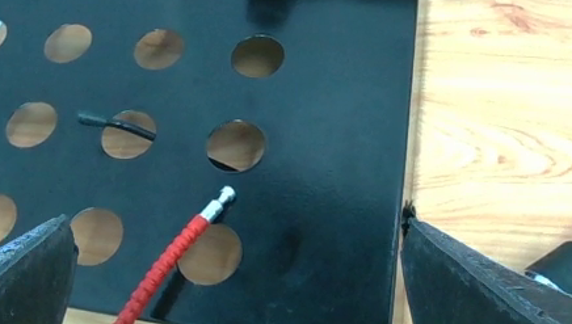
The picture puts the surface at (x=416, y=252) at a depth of 14.3 centimetres.
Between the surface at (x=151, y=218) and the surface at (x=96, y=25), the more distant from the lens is the surface at (x=96, y=25).
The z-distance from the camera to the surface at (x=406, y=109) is 21.3 centimetres.
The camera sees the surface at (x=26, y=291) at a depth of 11.1 centimetres.
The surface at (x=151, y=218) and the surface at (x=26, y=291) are 8.5 centimetres apart.
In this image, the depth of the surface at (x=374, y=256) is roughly 18.2 centimetres.
